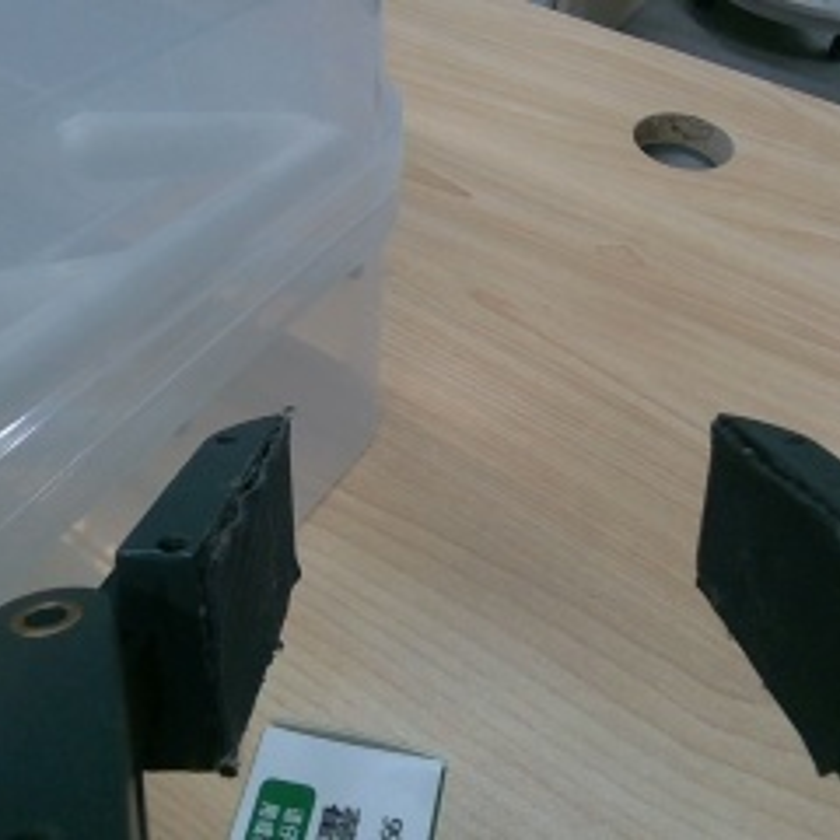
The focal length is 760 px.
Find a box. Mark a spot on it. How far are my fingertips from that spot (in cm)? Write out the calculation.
Where the fingertips would meet: pixel (492, 464), depth ~ 11.2 cm
Box: pixel (337, 785), depth ~ 10.5 cm
Forward = object depth - fingertip depth = 10.5 - 11.2 = -0.7 cm
Right of the fingertips ~ -2.2 cm
Down from the fingertips ~ 4.4 cm
Distance = sqrt(forward**2 + right**2 + down**2) = sqrt((-0.7)**2 + (-2.2)**2 + 4.4**2) = 5.0 cm
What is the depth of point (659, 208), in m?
0.345
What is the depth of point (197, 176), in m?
0.146
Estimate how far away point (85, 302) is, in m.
0.127
